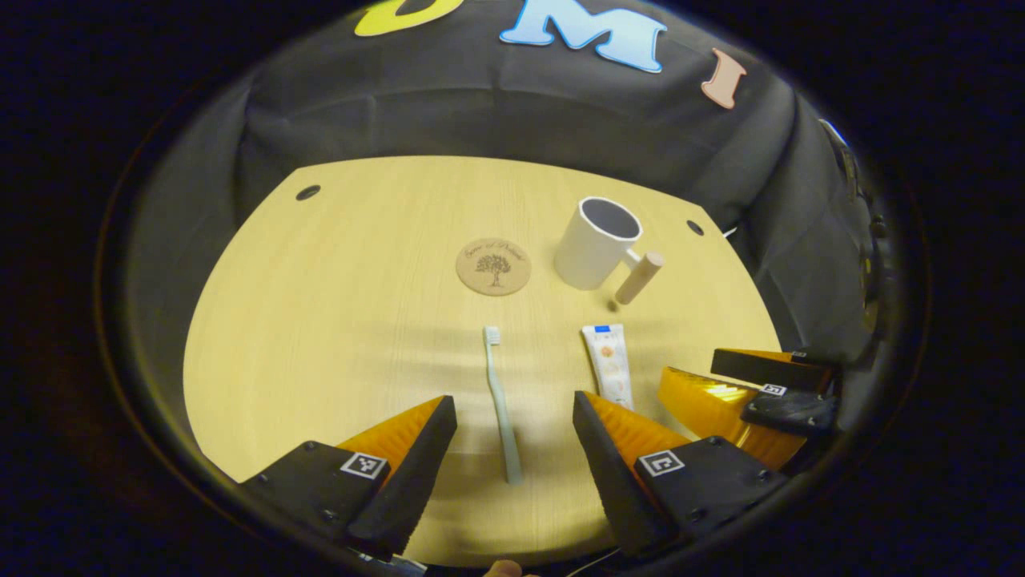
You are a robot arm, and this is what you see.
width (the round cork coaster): 98 mm.
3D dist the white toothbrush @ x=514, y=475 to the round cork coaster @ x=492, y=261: 282 mm.
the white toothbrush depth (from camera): 169 mm.
